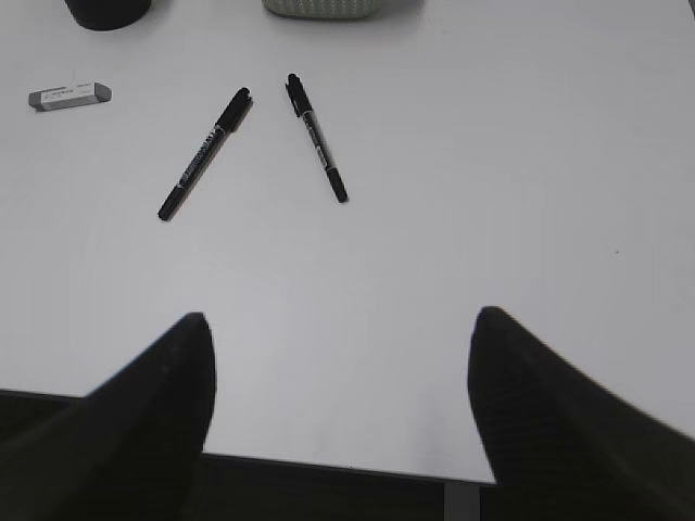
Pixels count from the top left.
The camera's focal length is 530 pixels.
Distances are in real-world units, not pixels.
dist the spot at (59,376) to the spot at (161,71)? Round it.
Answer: 11 in
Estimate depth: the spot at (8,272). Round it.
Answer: 15 in
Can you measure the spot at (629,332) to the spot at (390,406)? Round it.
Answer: 6 in
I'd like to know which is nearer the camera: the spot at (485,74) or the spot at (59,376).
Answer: the spot at (59,376)
